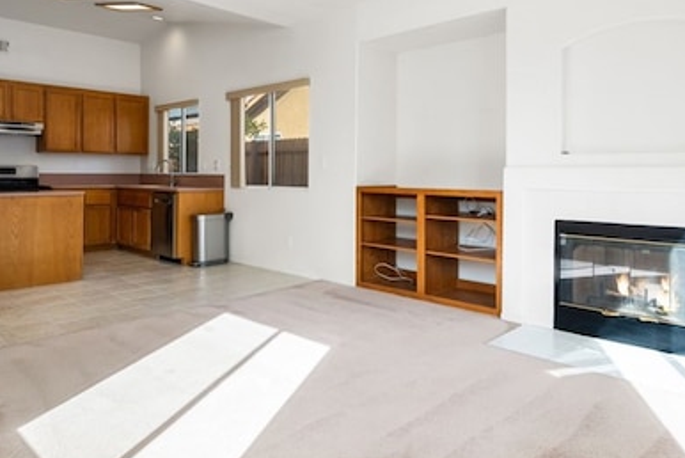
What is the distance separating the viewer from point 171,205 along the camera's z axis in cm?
655

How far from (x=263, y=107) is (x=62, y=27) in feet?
11.4

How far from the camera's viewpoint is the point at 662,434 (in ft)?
7.54

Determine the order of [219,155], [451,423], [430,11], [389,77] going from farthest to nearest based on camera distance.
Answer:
[219,155], [389,77], [430,11], [451,423]

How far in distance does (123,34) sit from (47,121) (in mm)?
1702

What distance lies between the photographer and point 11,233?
5029mm

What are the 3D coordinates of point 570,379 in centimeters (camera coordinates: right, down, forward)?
(125, 81, 291)

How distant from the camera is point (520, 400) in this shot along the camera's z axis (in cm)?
265

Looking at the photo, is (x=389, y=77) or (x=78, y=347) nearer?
(x=78, y=347)

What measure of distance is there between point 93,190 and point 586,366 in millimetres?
6956

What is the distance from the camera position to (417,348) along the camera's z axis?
11.2 feet

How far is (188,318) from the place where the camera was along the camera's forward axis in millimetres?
4094

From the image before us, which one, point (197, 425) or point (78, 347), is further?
point (78, 347)

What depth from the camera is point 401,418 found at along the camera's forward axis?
248cm

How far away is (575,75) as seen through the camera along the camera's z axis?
11.9ft

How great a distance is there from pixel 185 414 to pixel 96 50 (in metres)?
7.12

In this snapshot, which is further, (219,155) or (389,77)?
(219,155)

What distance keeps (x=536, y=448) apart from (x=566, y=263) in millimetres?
1864

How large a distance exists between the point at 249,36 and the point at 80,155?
3.51 meters

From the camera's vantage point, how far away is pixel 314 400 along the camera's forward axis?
2667mm

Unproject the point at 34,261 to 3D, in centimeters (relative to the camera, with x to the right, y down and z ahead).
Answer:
(-292, 29, 518)

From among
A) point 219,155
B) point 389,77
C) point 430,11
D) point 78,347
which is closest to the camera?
point 78,347

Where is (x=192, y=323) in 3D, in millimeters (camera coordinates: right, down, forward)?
(-1083, 671, 3961)
